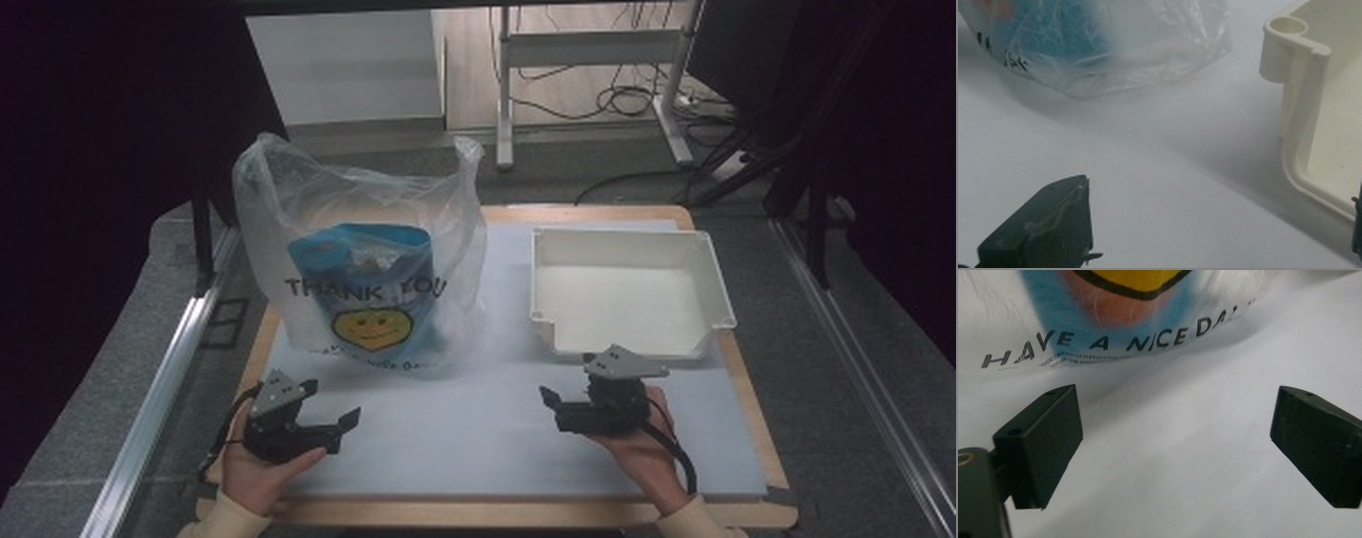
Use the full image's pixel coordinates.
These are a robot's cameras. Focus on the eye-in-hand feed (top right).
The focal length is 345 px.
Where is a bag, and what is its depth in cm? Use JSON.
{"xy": [1094, 35], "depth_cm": 24.0}
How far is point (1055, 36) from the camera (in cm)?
23.2
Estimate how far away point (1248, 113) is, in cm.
23.8
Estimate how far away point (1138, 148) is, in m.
0.217
